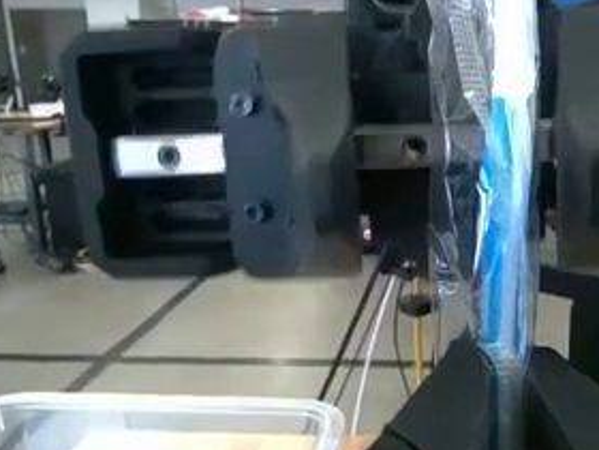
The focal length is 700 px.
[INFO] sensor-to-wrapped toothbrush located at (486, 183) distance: 3.9 inches
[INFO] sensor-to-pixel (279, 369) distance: 110.9 inches
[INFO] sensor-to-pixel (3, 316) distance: 138.8 inches
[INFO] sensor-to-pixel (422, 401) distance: 3.3 inches
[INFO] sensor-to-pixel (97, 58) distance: 7.0 inches
